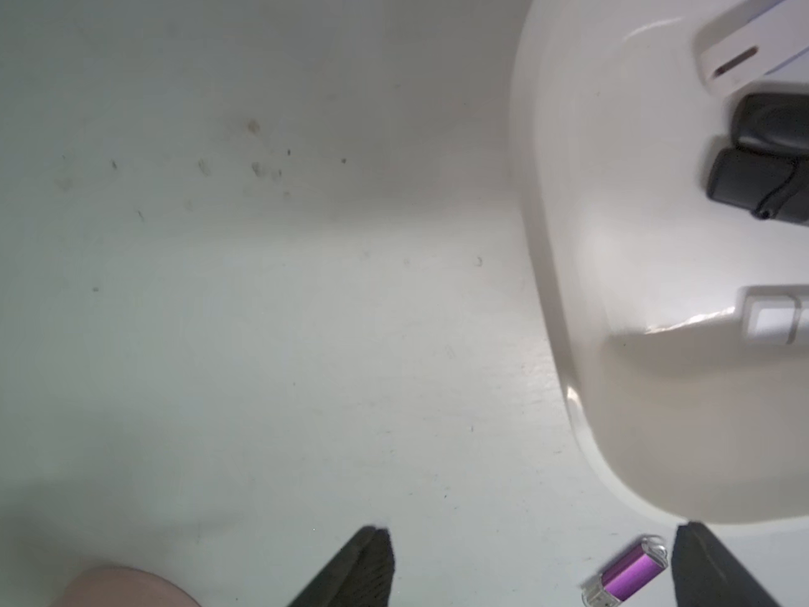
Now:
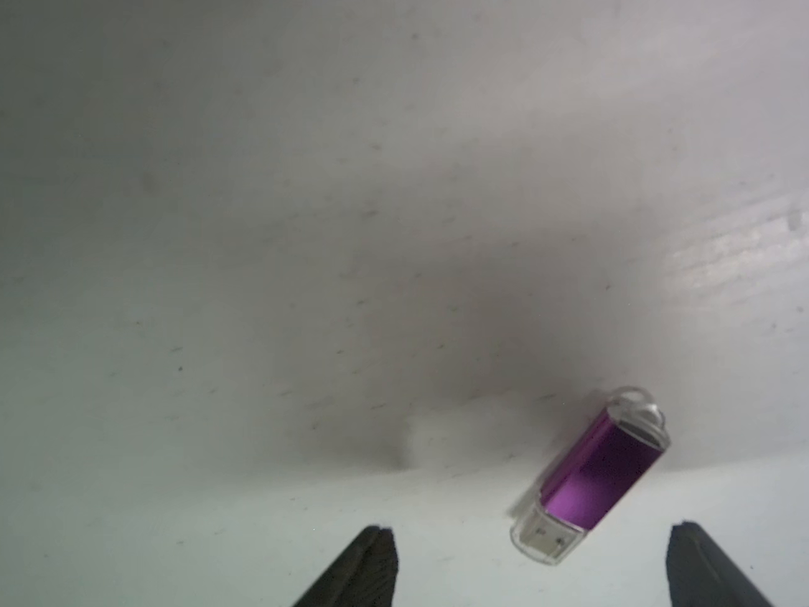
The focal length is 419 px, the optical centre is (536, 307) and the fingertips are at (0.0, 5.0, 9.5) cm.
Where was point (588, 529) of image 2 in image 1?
[622, 600]
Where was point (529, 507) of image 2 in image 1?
[593, 584]
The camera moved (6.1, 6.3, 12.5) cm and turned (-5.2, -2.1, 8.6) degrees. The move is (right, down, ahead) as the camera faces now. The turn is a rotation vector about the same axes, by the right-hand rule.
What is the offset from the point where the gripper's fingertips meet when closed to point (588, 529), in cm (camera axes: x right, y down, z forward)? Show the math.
Same point in image 1: (622, 600)
Lens distortion: small
With the camera's turn undone = (622, 600) rotated by (5.2, 2.1, -8.6) degrees = (671, 533)
Shift in x = 671 - 588 = 83 px
Pixels from centre = 671 - 536 = 135 px
Depth = (focal length * move right - pixels from centre * move ahead) / shift = (419 * 6.1 - 135 * 12.5) / 83 = (2555.9 - 1687.5) / 83 = 868.4 / 83 = 10.5 cm
Right of the camera: about 1.3 cm
Down from the camera: about 5.2 cm
Offset = (right, down, depth) - fingertips = (1.3, 5.2, 10.5) - (0.0, 5.0, 9.5) = (1.3, 0.2, 1.0) cm
Would closing now pinch that exact spot? maybe
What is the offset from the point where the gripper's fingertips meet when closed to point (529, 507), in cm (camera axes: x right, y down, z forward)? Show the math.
Same point in image 1: (593, 584)
Lens distortion: small
With the camera's turn undone = (593, 584) rotated by (5.2, 2.1, -8.6) degrees = (642, 522)
Shift in x = 642 - 529 = 113 px
Pixels from centre = 642 - 536 = 106 px
Depth = (focal length * move right - pixels from centre * move ahead) / shift = (419 * 6.1 - 106 * 12.5) / 113 = (2555.9 - 1325) / 113 = 1230.9 / 113 = 10.9 cm
Right of the camera: about -0.2 cm
Down from the camera: about 4.9 cm
Offset = (right, down, depth) - fingertips = (-0.2, 4.9, 10.9) - (0.0, 5.0, 9.5) = (-0.2, -0.1, 1.4) cm
Would closing now pinch that exact spot? maybe
